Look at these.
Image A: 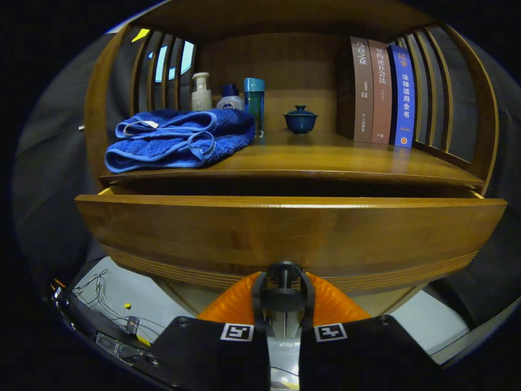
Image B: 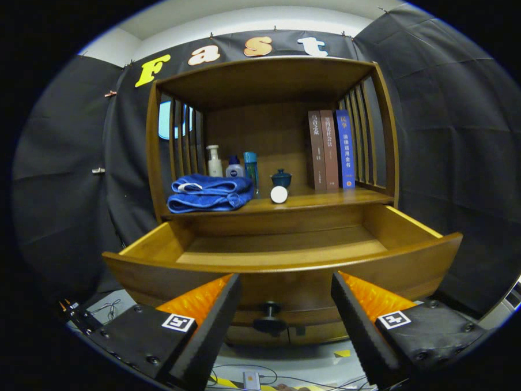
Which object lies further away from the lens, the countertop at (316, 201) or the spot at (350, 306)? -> countertop at (316, 201)
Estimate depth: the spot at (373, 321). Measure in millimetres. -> 61
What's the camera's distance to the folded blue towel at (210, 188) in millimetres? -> 436
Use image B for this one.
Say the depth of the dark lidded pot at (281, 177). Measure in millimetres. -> 605
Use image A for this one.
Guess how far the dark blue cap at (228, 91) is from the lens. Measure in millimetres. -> 344
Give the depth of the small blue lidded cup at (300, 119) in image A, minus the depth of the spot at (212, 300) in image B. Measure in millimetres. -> 240
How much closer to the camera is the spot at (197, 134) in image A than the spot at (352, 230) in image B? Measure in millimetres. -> 299
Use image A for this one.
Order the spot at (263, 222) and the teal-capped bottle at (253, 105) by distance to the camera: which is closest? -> spot at (263, 222)
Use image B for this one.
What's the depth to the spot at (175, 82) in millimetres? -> 352
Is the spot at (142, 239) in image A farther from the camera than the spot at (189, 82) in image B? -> no
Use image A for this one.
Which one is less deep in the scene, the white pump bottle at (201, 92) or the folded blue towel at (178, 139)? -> folded blue towel
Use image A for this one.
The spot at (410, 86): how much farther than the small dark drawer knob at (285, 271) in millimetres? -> 70
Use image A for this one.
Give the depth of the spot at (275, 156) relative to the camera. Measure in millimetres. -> 197
